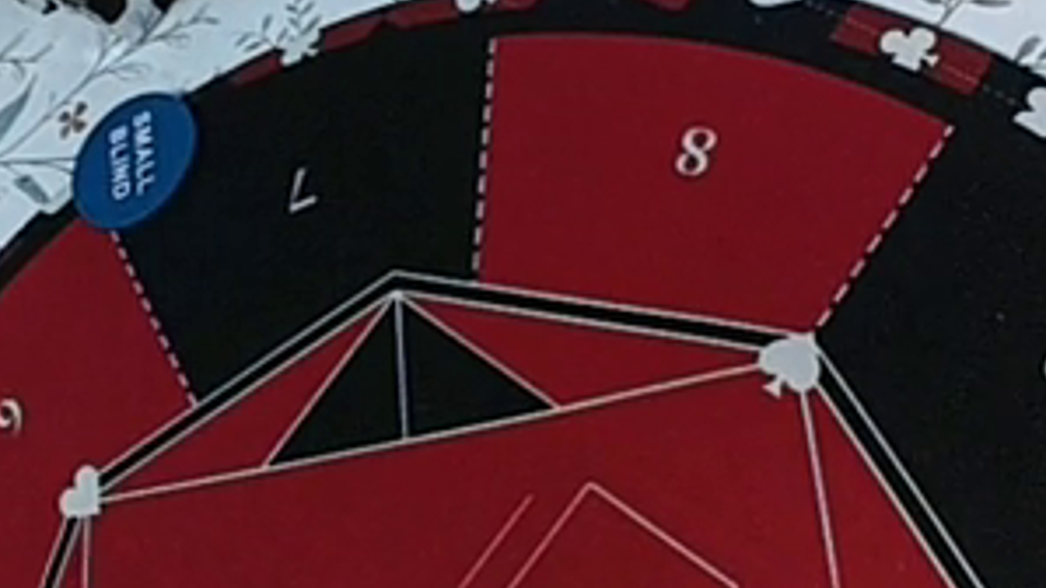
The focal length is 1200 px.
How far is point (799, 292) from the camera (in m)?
0.286
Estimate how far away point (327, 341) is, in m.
0.325
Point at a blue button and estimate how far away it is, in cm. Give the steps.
Position in the image: (131, 166)
Edges: (101, 228), (167, 97)
Size in pixels = √((167 - 101)² + (228 - 97)²) = 147 px
Real size ≈ 4.8 cm
Depth = focal length · real size / size in pixels = 1200 · 4.8 / 147 = 39.2 cm
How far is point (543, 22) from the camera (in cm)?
34.1
